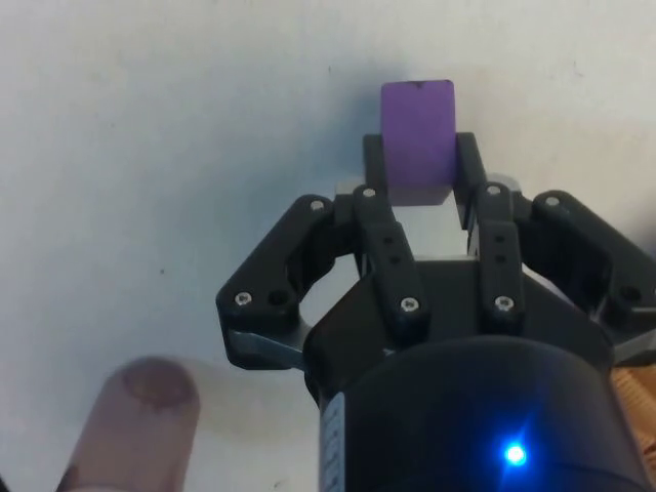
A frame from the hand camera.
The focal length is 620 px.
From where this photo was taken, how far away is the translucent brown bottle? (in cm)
35.7
